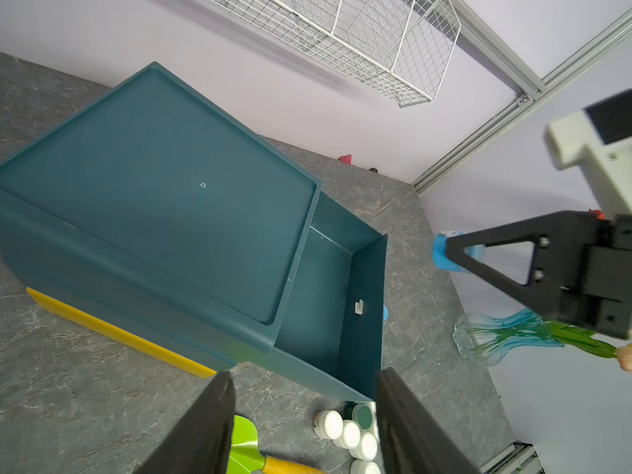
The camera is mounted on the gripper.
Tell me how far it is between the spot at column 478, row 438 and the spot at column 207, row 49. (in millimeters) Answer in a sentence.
The distance separating the spot at column 478, row 438 and the spot at column 207, row 49 is roughly 915 mm.

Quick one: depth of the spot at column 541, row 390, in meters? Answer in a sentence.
The camera is separated from the spot at column 541, row 390 by 0.660 m.

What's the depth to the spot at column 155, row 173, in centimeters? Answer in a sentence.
The depth of the spot at column 155, row 173 is 20.1 cm.

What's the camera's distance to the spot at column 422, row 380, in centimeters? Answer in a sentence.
From the lens, the spot at column 422, row 380 is about 57.5 cm away.

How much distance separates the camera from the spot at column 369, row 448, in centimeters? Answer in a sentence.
The camera sees the spot at column 369, row 448 at a depth of 41.0 cm.

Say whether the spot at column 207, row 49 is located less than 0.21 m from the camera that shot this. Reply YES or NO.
NO

